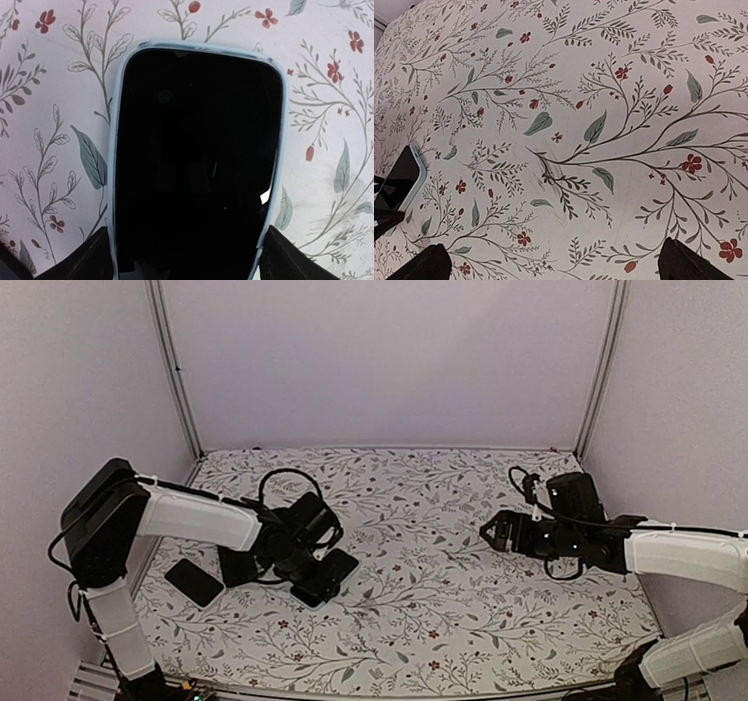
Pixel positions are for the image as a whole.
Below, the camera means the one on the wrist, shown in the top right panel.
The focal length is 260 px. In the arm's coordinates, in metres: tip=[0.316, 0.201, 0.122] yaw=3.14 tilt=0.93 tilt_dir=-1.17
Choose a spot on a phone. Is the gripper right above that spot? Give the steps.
Phone: at (401, 179)
Spot straight below the gripper: (620, 241)
Offset right in the picture ≈ -0.310 m
Offset up in the picture ≈ 0.076 m
Picture right, in the arm's axes = (cos(yaw), sin(yaw)) = (cos(3.14), sin(3.14)) = (-1.000, 0.002)
Picture up, in the arm's axes = (-sin(yaw), cos(yaw)) = (-0.002, -1.000)
Move = offset right × picture right + offset up × picture up = -0.310 × (-1.000, 0.002) + 0.076 × (-0.002, -1.000) = (0.310, -0.077) m
Goal = tip + move = (0.316, 0.201) + (0.310, -0.077) = (0.626, 0.124) m
Distance to move = √(0.310² + (-0.077)²) = 0.319 m
Lined up (within 0.02 m)? 0.319 ≥ 0.02, so no
